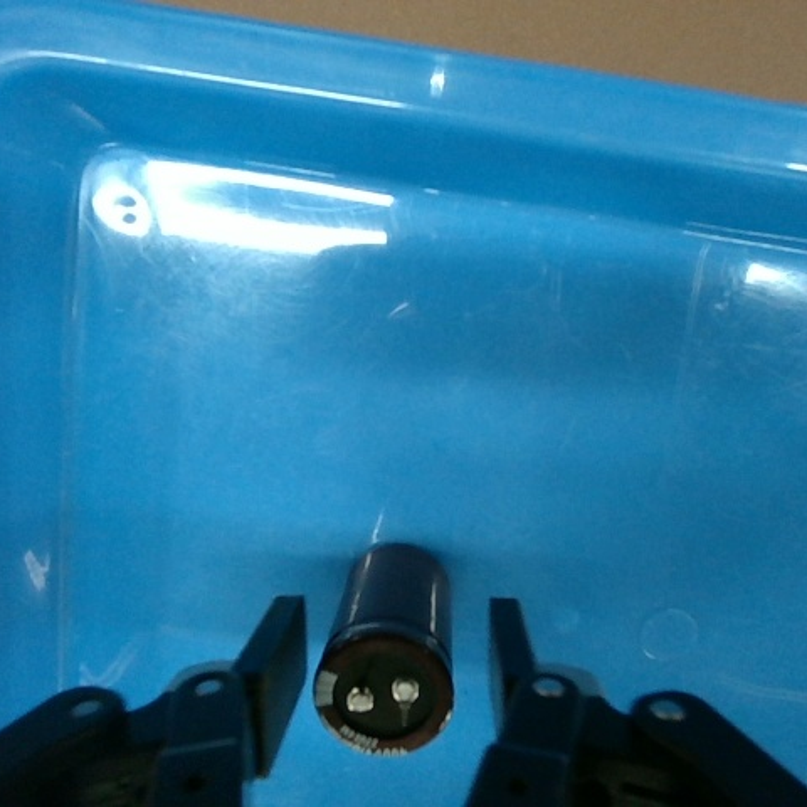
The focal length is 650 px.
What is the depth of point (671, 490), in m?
0.174
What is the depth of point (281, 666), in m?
0.141
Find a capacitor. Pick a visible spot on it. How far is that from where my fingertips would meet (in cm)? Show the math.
Where the fingertips would meet: pixel (394, 657), depth ≈ 16.4 cm
Capacitor: pixel (384, 680), depth ≈ 13.7 cm
Forward = object depth − fingertip depth = 13.7 − 16.4 = -2.7 cm
Right of the fingertips ≈ -0.1 cm
Down from the fingertips ≈ -0.5 cm
Straight-line distance = √(forward² + right² + down²) = √((-2.7)² + (-0.1)² + (-0.5)²) = 2.7 cm
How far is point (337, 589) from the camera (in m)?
0.182
